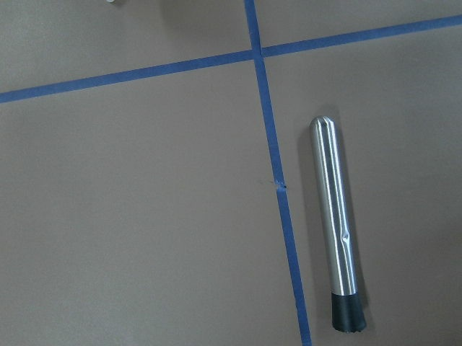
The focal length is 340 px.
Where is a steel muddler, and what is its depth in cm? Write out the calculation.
Location: (335, 230)
Edges: (317, 117), (350, 331)
Size in the image = √((350 − 317)² + (331 − 117)²) = 217 px
Actual size ≈ 21.2 cm
Depth = focal length × actual size / size in the image = 340 × 21.2 / 217 = 33.2 cm
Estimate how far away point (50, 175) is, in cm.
34.3
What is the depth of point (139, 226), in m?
0.34
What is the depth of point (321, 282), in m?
0.35
